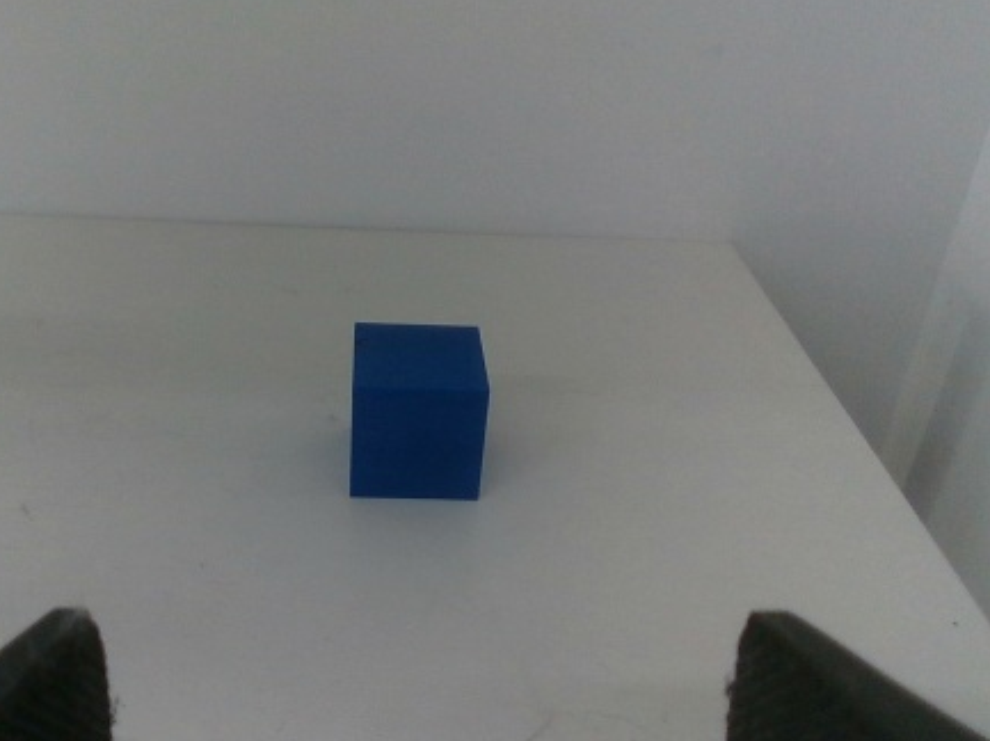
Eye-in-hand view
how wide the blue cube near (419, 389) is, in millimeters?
49
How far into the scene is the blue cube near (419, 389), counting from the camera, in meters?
0.375
